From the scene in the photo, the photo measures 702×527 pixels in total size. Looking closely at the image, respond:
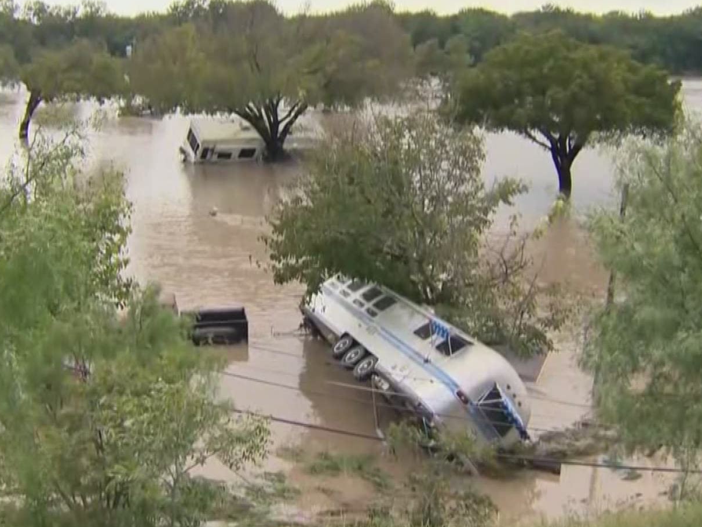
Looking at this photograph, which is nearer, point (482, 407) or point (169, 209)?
point (482, 407)

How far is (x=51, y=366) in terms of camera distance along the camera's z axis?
10.3 m

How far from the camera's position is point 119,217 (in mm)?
16521

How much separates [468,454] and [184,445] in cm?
696

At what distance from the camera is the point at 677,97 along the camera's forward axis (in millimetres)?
41596

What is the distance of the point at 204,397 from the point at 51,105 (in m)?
4.36

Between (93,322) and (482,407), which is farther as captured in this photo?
(482,407)

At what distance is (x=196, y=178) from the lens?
42.8m

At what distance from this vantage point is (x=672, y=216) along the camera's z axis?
10.3 metres

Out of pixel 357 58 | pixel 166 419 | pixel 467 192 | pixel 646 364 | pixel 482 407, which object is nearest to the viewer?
pixel 166 419

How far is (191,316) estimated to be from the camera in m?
14.7

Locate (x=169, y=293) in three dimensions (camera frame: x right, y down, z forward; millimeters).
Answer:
(-4265, 710, 23807)

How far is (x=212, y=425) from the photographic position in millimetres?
8801

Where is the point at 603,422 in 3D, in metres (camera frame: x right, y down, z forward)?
(3.08, 1.94, 12.39)

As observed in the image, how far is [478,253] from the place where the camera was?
21034 mm

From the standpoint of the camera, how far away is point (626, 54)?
126 feet

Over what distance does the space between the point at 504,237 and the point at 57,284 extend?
2447 cm

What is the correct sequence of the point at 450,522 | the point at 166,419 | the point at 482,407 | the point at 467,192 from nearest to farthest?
the point at 166,419
the point at 450,522
the point at 482,407
the point at 467,192

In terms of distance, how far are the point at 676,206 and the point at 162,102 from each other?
42.1 metres

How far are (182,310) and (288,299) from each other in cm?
330

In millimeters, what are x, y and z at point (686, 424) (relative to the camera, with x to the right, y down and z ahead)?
(3267, 1568, 9894)

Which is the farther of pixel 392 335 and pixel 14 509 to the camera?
pixel 392 335

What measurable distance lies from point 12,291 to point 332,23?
181ft
